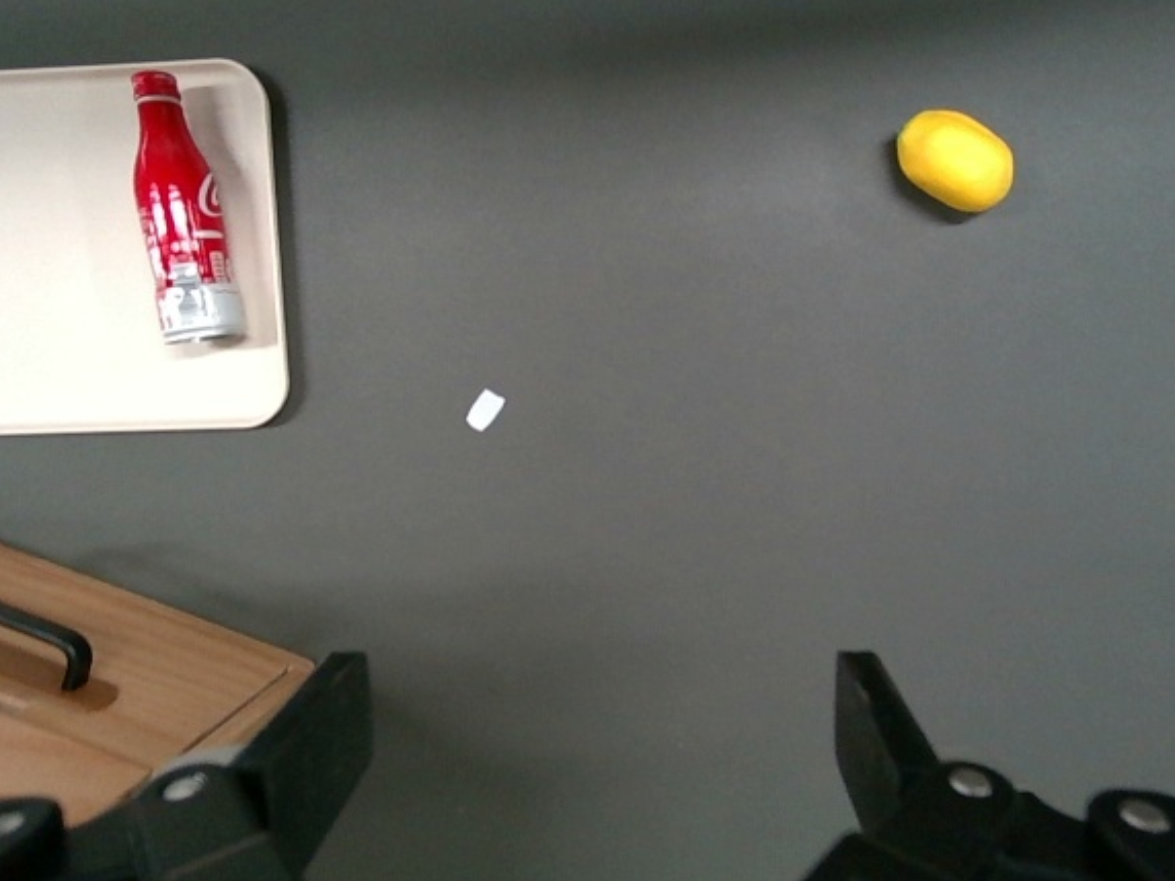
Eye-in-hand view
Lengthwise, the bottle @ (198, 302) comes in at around 7.4 in.
